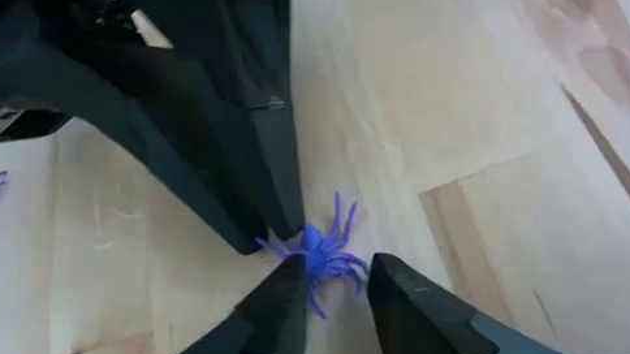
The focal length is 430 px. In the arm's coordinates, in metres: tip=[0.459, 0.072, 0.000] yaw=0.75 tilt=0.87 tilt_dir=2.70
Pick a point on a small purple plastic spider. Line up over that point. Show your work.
Small purple plastic spider: pixel (319, 254)
Spot straight below the gripper: (353, 284)
Offset right in the picture ≈ -0.009 m
Offset up in the picture ≈ 0.008 m
Picture right, in the arm's axes = (cos(yaw), sin(yaw)) = (cos(0.75), sin(0.75)) = (0.732, 0.682)
Picture up, in the arm's axes = (-sin(yaw), cos(yaw)) = (-0.682, 0.732)
Move = offset right × picture right + offset up × picture up = -0.009 × (0.732, 0.682) + 0.008 × (-0.682, 0.732) = (-0.012, 0.000) m
New position = tip + move = (0.459, 0.072) + (-0.012, 0.000) = (0.447, 0.072) m
Distance to move = √((-0.012)² + 0.000²) = 0.012 m
Lined up before the move (within 0.02 m)? 0.012 < 0.02, so yes
